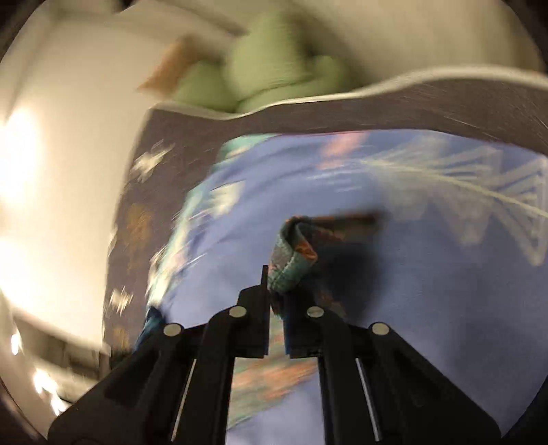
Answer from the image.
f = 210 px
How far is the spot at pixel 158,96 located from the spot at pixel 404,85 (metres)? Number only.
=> 1.251
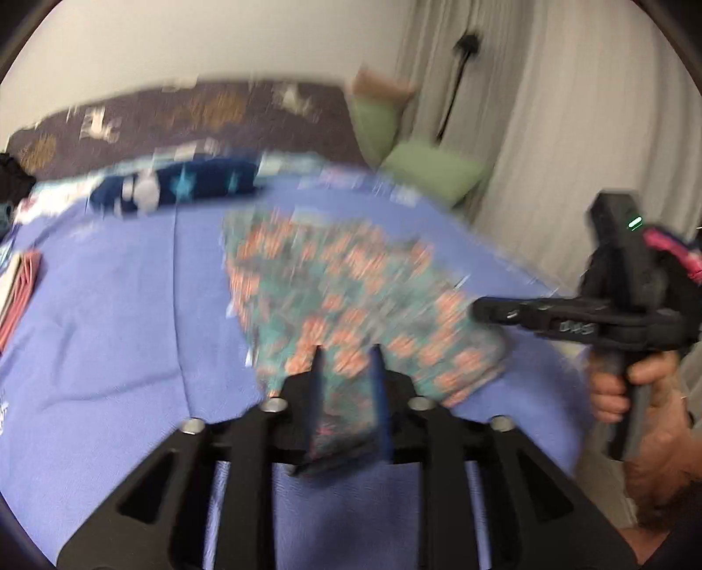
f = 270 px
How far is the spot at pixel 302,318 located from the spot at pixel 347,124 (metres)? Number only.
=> 1.319
